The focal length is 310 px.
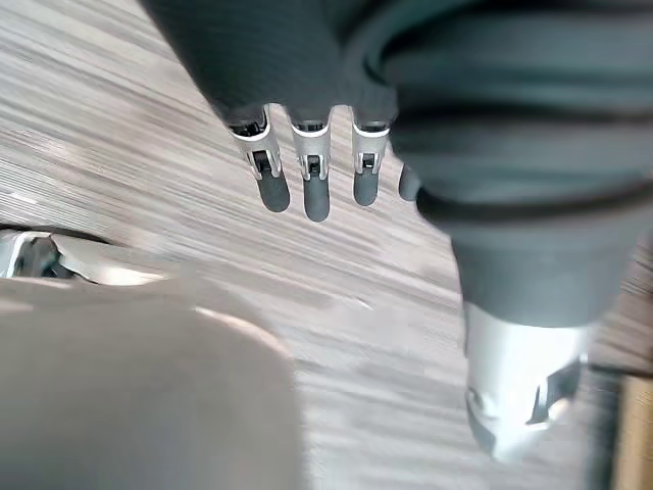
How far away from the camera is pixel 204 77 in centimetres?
7.1

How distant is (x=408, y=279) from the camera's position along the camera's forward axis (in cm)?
64.8

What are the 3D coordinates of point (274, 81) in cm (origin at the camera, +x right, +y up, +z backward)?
(-1.4, 3.9, -7.0)

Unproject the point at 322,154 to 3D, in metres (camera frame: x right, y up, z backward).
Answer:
(-0.006, 0.047, -0.146)

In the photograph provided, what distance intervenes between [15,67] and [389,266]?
2.275 ft

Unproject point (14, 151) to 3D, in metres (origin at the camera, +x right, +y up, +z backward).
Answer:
(-0.467, 0.148, -0.444)

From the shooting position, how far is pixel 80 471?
135 millimetres

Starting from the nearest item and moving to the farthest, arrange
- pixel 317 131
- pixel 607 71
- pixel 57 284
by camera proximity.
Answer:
1. pixel 607 71
2. pixel 317 131
3. pixel 57 284

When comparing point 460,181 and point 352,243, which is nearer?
point 460,181

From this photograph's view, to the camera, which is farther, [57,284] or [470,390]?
[57,284]

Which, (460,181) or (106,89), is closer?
(460,181)

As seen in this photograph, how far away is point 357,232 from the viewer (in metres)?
0.622

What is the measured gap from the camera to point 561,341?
0.060m

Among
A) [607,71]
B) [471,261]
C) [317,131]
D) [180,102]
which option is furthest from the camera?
[180,102]

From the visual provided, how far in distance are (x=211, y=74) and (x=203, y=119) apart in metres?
0.550

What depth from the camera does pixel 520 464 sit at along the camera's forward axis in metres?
0.705

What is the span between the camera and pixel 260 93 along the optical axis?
7.5 centimetres

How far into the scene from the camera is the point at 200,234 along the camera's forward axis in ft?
1.698

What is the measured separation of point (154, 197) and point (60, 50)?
269 millimetres

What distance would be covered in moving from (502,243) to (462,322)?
2.273ft

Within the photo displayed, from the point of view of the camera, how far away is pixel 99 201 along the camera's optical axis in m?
0.473

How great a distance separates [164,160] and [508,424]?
578 millimetres
